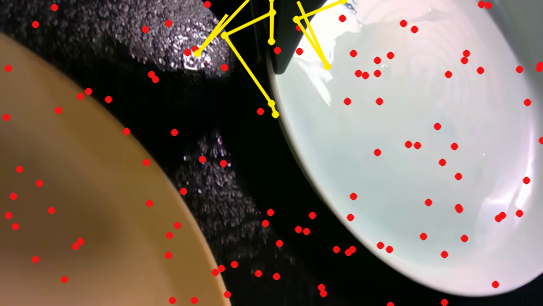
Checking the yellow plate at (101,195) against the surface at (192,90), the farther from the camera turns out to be the surface at (192,90).
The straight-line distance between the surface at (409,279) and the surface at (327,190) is 5.2 centimeters.
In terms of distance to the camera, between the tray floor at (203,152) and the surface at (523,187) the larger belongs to the surface at (523,187).
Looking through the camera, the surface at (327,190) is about 10.1 centimeters away.
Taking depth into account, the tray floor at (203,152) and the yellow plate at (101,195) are 3.2 centimeters apart.
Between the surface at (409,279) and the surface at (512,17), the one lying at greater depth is the surface at (512,17).
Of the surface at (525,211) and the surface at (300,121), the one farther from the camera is the surface at (525,211).
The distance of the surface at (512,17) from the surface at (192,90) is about 17.4 centimeters.
